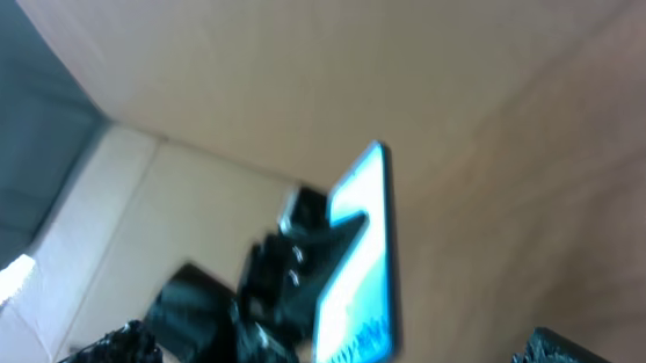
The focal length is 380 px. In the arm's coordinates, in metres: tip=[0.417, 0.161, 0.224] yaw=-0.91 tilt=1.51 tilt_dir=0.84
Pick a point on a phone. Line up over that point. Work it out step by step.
Phone: at (356, 320)
Where the gripper would land: right of the picture
Offset right in the picture ≈ -0.066 m
Offset up in the picture ≈ 0.064 m
Picture right, in the arm's axes = (cos(yaw), sin(yaw)) = (cos(-0.91), sin(-0.91)) = (0.614, -0.790)
Picture up, in the arm's axes = (-sin(yaw), cos(yaw)) = (0.790, 0.614)
Move = offset right × picture right + offset up × picture up = -0.066 × (0.614, -0.790) + 0.064 × (0.790, 0.614) = (0.010, 0.091) m
Goal = tip + move = (0.417, 0.161) + (0.010, 0.091) = (0.427, 0.252) m
Distance to move = √(0.010² + 0.091²) = 0.092 m
Lined up before the move (within 0.02 m)? 0.092 ≥ 0.02, so no
